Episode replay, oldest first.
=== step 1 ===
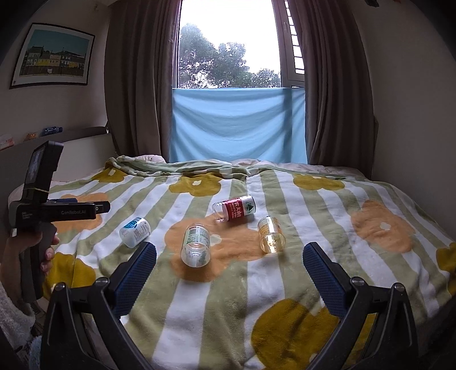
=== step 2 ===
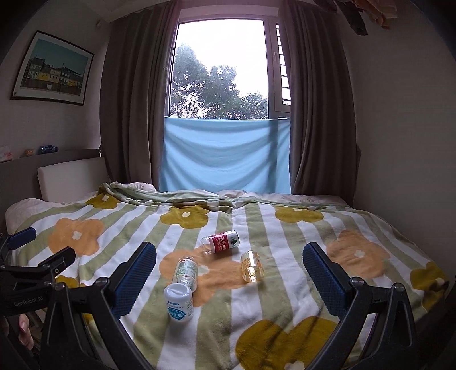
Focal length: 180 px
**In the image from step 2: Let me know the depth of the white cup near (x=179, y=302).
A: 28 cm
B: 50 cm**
A: 28 cm

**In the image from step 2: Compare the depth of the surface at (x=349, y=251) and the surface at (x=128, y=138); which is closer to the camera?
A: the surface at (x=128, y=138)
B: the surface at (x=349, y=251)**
B: the surface at (x=349, y=251)

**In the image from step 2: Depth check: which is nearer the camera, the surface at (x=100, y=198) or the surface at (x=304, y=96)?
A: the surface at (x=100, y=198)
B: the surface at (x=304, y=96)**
A: the surface at (x=100, y=198)

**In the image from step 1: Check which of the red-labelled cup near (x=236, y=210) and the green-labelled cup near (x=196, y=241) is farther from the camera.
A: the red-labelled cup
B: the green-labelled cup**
A: the red-labelled cup

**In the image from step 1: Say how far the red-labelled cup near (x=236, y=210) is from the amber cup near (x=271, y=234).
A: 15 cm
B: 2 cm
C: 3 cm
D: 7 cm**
A: 15 cm

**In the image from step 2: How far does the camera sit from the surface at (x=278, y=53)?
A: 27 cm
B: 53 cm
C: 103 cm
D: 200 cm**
C: 103 cm

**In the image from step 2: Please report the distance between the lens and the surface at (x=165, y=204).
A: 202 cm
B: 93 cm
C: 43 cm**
B: 93 cm

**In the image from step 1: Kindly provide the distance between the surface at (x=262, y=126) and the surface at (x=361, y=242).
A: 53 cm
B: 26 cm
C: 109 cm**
C: 109 cm

